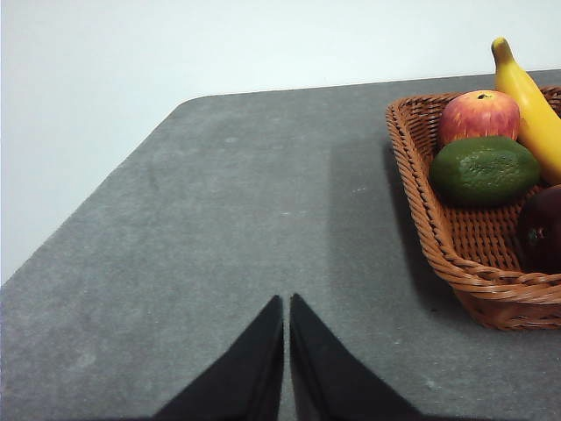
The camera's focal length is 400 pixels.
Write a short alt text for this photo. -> A brown woven basket of fruit sits at the right side of a mostly bare dark grey surface, with a dark gripper at the bottom edge.
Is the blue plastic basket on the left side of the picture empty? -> The basket is brown and woven, it's on the right side of the picture, and it has fruit in it.
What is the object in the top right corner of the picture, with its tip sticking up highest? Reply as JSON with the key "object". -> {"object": "banana"}
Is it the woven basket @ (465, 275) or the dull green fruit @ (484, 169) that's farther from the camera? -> The dull green fruit sits farther back.
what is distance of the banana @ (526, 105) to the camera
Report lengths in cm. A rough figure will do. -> 37 cm.
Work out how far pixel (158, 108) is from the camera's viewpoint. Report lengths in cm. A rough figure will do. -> I'd say 80 cm.
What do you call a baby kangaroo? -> A joey
